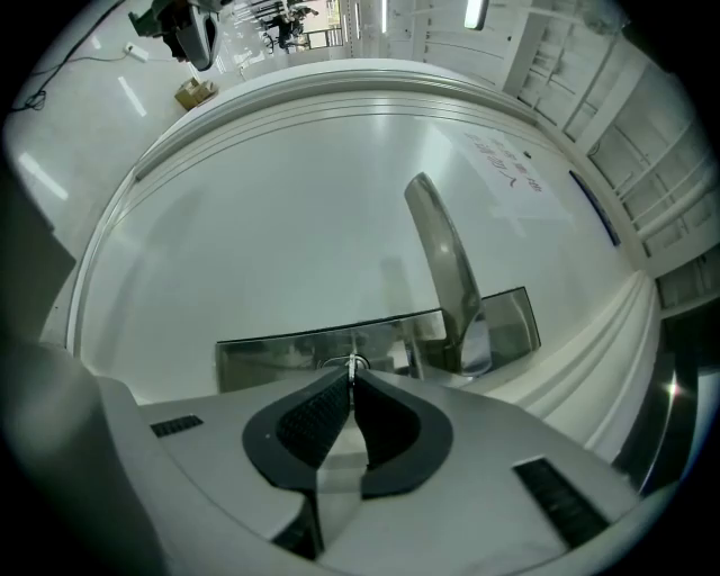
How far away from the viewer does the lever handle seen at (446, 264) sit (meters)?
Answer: roughly 0.092 m
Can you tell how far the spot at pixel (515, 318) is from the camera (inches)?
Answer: roughly 5.4 in
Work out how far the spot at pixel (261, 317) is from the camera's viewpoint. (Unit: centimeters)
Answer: roughly 14.6 cm
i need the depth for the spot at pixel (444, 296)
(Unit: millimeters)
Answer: roughly 93 mm
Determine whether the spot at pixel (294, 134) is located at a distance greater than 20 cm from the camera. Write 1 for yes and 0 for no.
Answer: 1
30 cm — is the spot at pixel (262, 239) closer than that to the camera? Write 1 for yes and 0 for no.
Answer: 1
